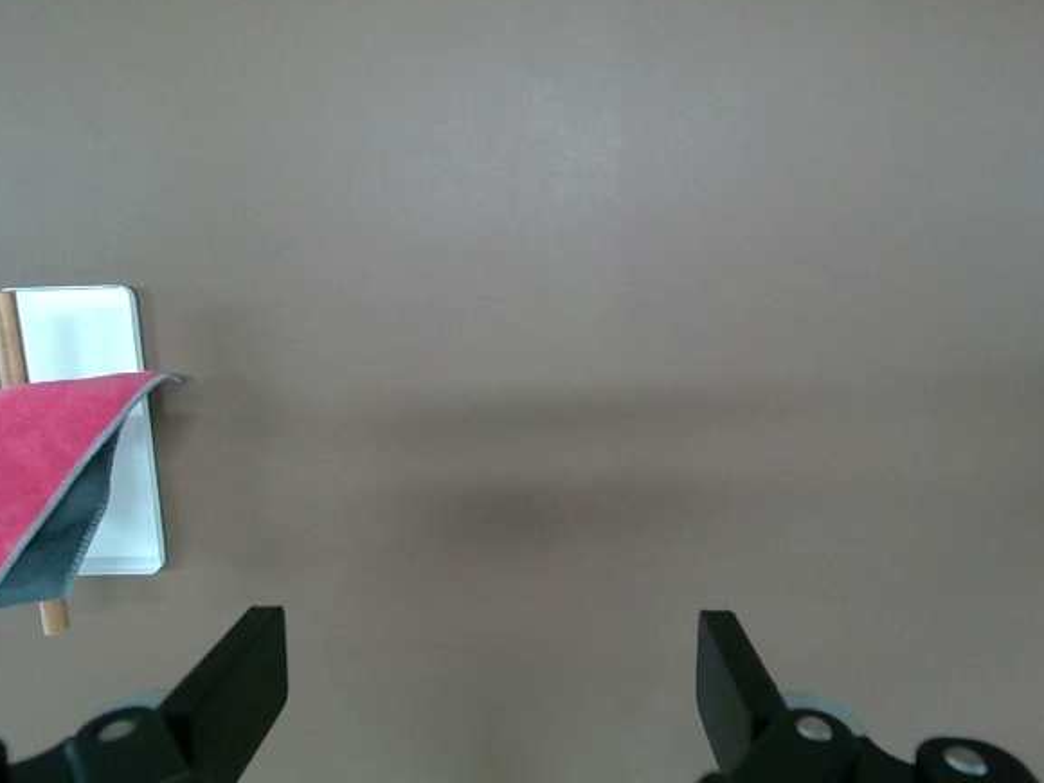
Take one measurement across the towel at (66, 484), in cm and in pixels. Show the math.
Actual size ≈ 14.7 cm
Opposite edges: (66, 380), (66, 594)
Size in the image = 594 - 380 = 214 px
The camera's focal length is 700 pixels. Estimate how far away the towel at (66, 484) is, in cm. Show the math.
Distance = focal length * actual size / size in the image = 700 * 14.7 / 214 = 48.1 cm
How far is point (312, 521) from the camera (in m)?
0.57
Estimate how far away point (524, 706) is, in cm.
59.5
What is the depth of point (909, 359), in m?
0.54
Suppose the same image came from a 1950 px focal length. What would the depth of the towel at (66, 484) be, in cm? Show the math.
Distance = focal length * actual size / size in the image = 1950 * 14.7 / 214 = 133.9 cm
